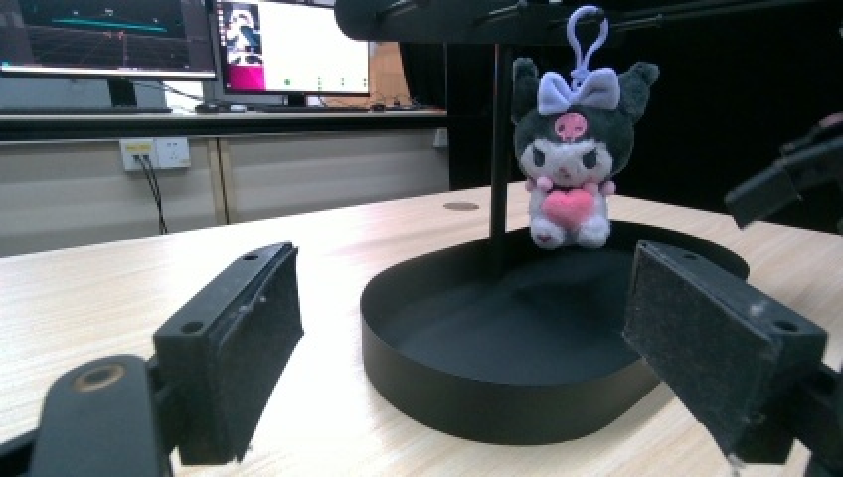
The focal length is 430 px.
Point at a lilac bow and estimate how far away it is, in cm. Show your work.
Position in the image: (599, 94)
Edge pixels: (540, 94), (620, 88)
Size in pixels = √((620 - 540)² + (94 - 88)²) = 80 px
True size ≈ 4.6 cm
Distance from the camera = focal length × true size / size in pixels = 430 × 4.6 / 80 = 24.7 cm
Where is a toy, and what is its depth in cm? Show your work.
Position in the image: (575, 120)
Edge pixels: (512, 111), (631, 148)
Size in pixels = √((631 - 512)² + (148 - 111)²) = 125 px
True size ≈ 8.1 cm
Distance from the camera = focal length × true size / size in pixels = 430 × 8.1 / 125 = 27.9 cm
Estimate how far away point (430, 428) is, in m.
0.19
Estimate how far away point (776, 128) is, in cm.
77.0
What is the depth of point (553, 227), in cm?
28.1
